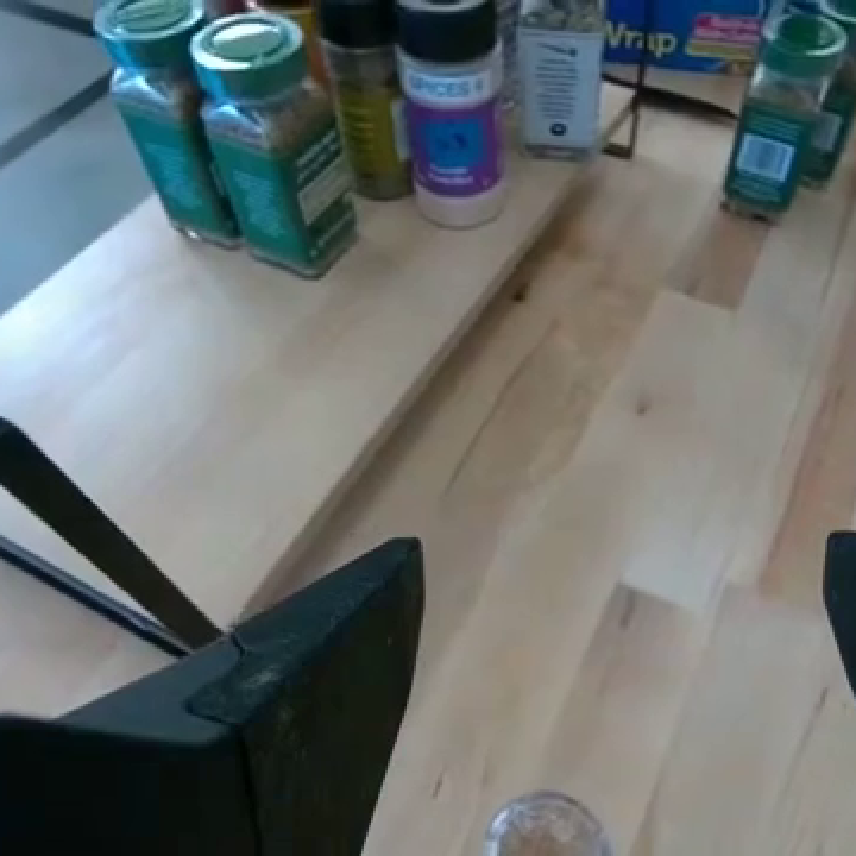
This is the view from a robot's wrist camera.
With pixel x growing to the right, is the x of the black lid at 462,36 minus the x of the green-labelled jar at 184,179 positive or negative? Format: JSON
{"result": "positive"}
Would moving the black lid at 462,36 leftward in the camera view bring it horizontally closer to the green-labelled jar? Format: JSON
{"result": "yes"}
